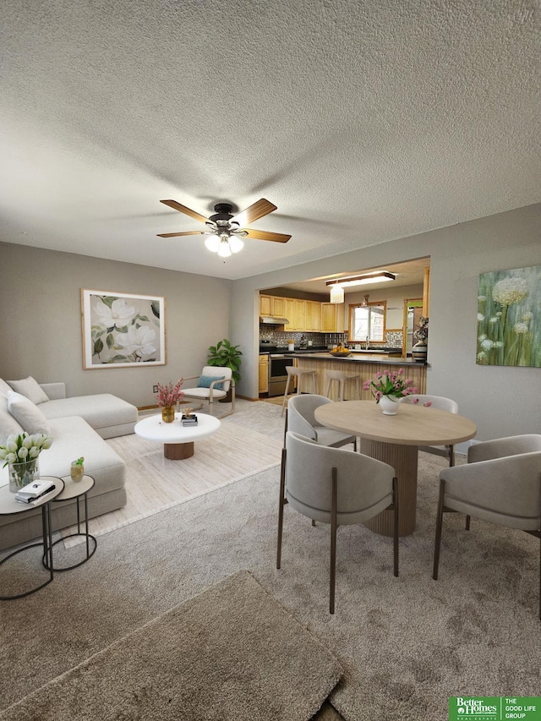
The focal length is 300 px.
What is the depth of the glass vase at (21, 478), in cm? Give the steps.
Opposite edges: (15, 462), (15, 493)
Physical span ~ 16.3 cm
Apparent span = 493 - 462 = 31 px
Distance from the camera = focal length * physical span / apparent span = 300 * 16.3 / 31 = 157.7 cm
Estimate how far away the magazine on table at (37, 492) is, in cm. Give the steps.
Opposite edges: (17, 500), (52, 480)
Physical span ~ 20.9 cm
Apparent span = sqrt((52 - 17)**2 + (500 - 480)**2) = 40 px
Distance from the camera = focal length * physical span / apparent span = 300 * 20.9 / 40 = 156.8 cm
